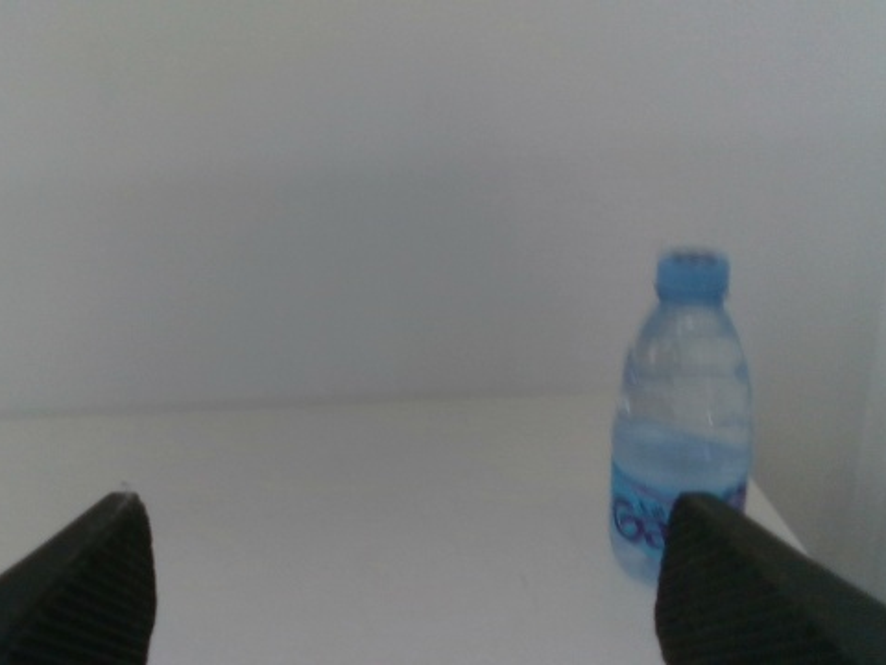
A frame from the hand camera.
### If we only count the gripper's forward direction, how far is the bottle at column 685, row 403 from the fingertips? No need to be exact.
~10 inches.

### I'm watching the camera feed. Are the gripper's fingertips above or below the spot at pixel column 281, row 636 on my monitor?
Above.

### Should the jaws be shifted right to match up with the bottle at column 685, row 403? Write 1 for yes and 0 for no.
1

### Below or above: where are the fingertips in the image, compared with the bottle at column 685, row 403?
Below.

